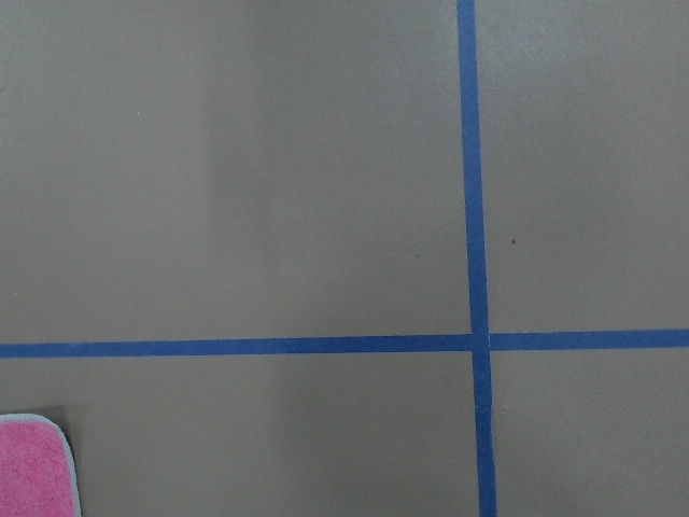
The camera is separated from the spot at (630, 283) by 27 centimeters.
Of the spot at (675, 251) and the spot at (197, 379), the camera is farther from the spot at (197, 379).
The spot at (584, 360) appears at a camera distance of 28 centimeters.
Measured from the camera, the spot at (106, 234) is 34 centimeters away.
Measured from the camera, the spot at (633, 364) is 27 centimeters away.
